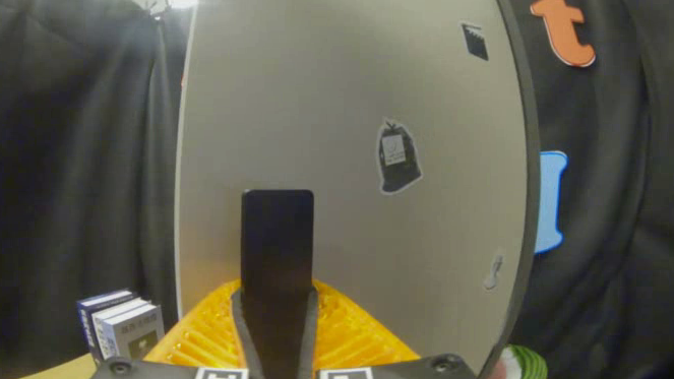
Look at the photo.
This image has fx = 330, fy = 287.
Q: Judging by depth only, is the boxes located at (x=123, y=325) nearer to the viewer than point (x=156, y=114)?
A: Yes
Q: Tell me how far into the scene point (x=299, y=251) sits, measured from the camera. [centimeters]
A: Its depth is about 12.7 centimeters.
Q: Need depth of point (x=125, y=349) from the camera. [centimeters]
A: The depth is 48.0 centimeters.
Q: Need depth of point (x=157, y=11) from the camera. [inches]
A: I'd say 35.6 inches.
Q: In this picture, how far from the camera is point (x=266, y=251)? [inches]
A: I'd say 4.9 inches.
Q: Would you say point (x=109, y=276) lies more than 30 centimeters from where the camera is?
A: Yes
